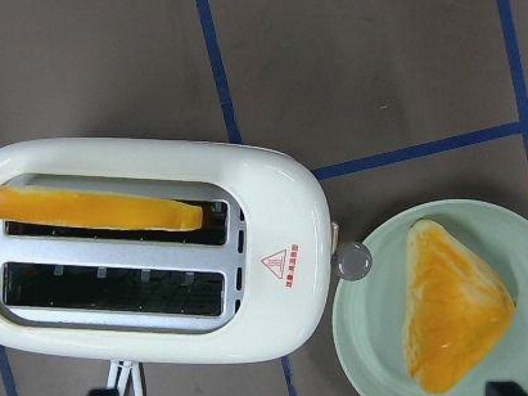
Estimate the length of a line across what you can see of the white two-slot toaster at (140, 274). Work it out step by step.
True size ≈ 13.0 cm
Opposite edges: (136, 361), (148, 140)
Apparent size = √((148 - 136)² + (361 - 140)²) = 221 px
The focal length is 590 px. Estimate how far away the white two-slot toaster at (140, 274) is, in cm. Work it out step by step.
Depth = focal length · true size / apparent size = 590 · 13.0 / 221 = 34.7 cm
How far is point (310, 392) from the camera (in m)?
0.524
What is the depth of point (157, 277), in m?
0.418
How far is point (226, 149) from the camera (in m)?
0.350
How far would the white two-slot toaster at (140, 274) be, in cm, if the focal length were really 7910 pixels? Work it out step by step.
Depth = focal length · true size / apparent size = 7910 · 13.0 / 221 = 465.3 cm
